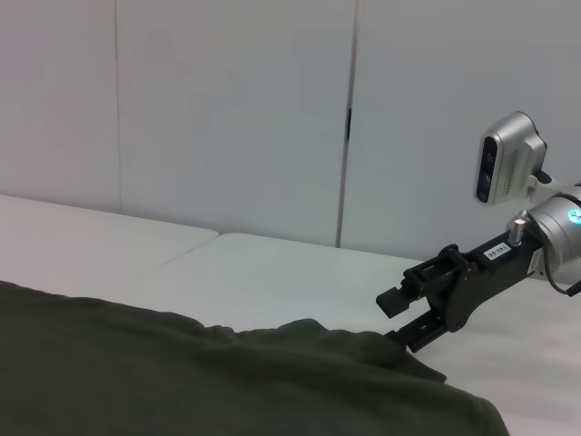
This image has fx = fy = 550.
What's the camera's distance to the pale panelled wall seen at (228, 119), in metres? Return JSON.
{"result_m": 0.843}
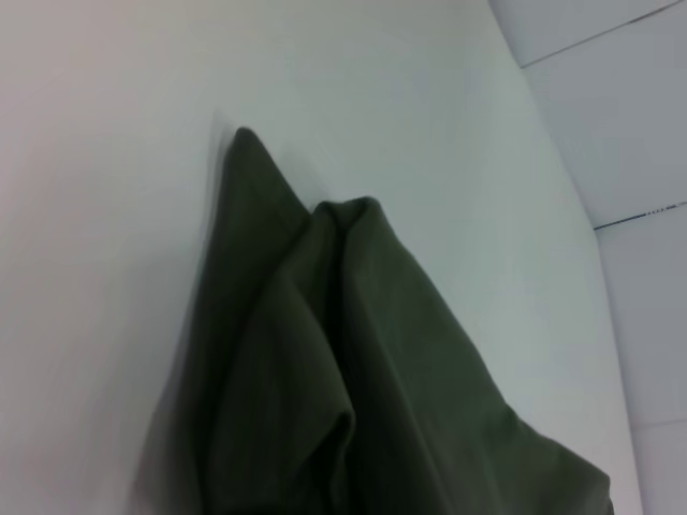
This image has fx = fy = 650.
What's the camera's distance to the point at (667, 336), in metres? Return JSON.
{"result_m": 1.013}
